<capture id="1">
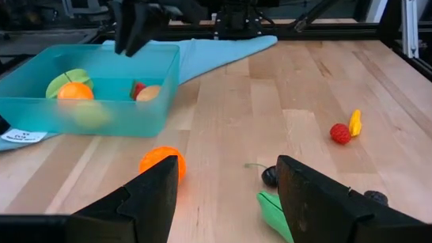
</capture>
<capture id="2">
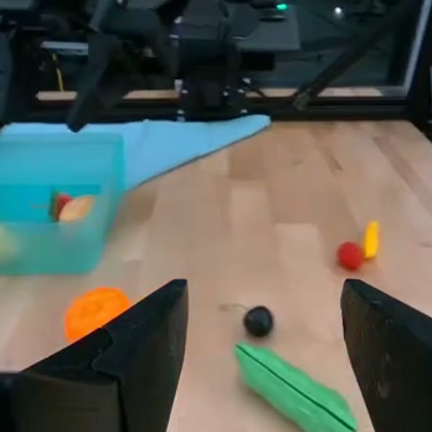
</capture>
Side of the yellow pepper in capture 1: right.
